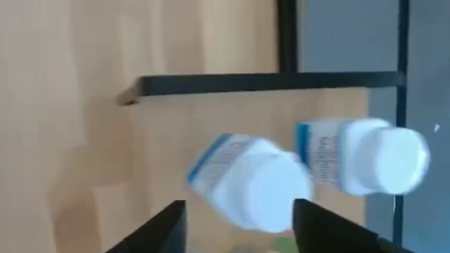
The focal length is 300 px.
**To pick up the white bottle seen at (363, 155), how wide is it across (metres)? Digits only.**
0.048

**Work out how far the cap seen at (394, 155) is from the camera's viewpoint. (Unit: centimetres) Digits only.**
17.0

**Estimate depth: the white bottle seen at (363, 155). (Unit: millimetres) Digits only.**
177

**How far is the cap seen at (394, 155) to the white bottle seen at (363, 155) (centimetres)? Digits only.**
1.6

